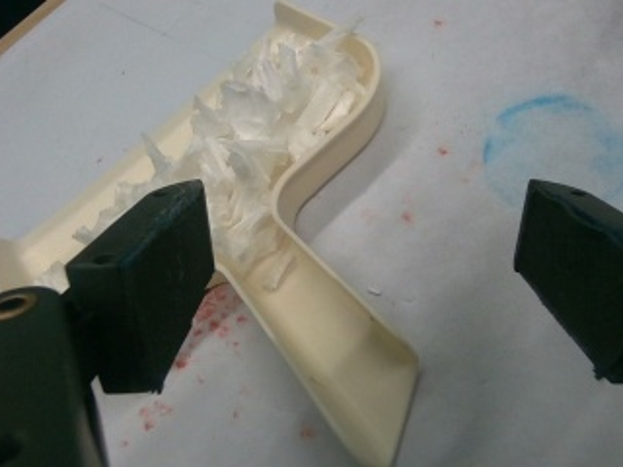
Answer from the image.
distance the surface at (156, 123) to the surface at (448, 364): 0.186 m
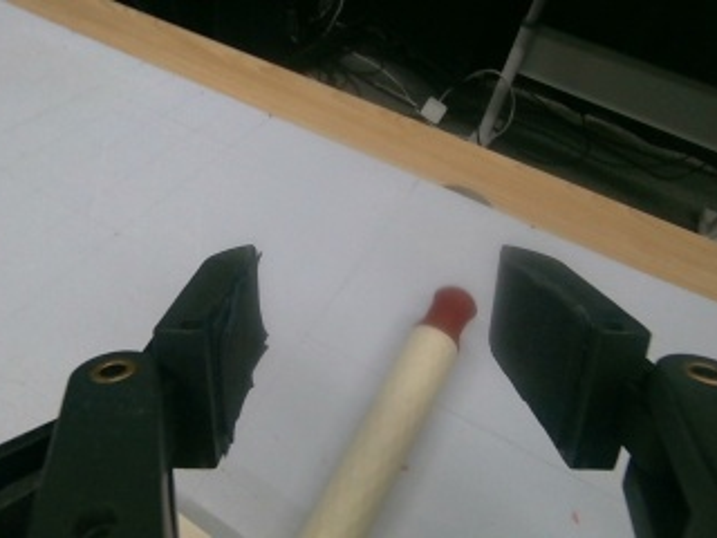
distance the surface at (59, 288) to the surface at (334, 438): 0.151 m
